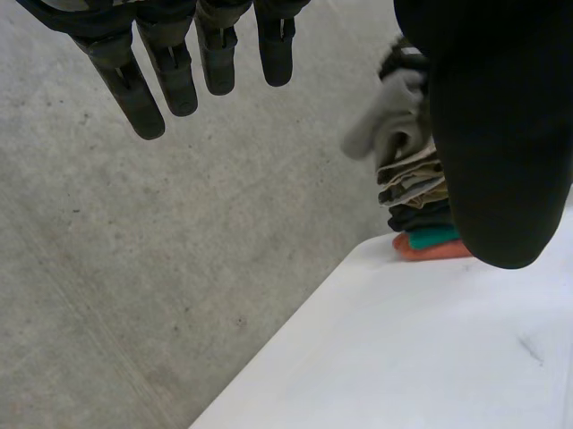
(1) What distance separates point [386, 214] from the camera? Measure in cm. A rough figure will do. Answer in JSON.
Solution: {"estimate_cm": 113}
(2) Please give distance of point [301, 276] from point [386, 214]. Measure in cm. A rough figure will do. Answer in JSON.
Solution: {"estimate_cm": 42}
(3) Identify whichever of point [60, 127] and point [194, 209] lies farther from the camera. Answer in JSON.
Solution: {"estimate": "point [194, 209]"}
(4) Of the two, point [320, 44] and point [301, 276], which one is farther back? Answer in JSON.
Solution: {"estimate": "point [320, 44]"}
(5) Which one is more in the foreground, point [104, 250] or point [289, 188]? Answer in JSON.
Solution: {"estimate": "point [104, 250]"}
